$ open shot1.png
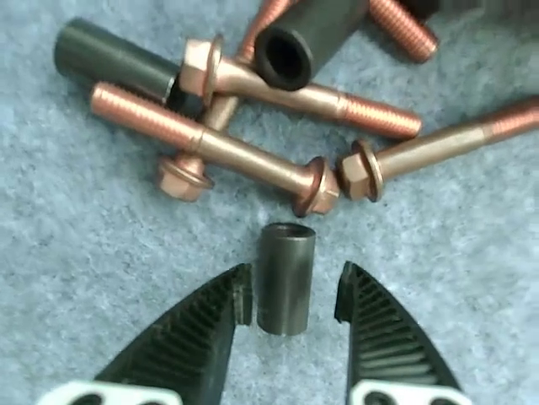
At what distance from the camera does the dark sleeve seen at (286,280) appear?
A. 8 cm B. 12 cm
B
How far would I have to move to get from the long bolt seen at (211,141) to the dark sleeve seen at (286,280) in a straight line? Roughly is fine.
5 cm.
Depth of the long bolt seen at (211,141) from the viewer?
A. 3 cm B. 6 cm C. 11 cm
C
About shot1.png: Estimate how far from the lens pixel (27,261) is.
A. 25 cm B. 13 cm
B
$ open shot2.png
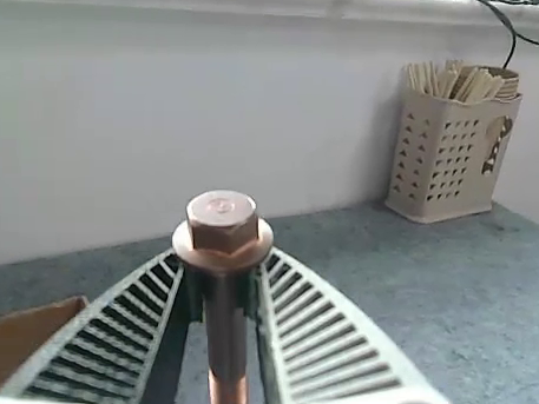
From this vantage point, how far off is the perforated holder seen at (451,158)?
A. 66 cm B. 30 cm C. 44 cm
A
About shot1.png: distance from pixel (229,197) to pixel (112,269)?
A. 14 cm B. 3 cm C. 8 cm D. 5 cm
D
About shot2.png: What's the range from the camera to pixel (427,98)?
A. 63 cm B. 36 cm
A
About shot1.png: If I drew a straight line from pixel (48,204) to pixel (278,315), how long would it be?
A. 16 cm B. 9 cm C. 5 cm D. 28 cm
B
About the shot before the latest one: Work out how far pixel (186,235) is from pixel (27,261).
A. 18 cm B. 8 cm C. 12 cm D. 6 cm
D
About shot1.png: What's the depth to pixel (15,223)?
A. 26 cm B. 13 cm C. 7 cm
B
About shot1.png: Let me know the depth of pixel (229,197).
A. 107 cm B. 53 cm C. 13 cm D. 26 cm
C
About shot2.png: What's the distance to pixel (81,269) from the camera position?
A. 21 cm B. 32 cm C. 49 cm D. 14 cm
C
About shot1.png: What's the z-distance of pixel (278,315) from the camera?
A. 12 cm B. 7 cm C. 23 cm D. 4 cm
A
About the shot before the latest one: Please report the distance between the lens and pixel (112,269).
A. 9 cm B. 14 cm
B
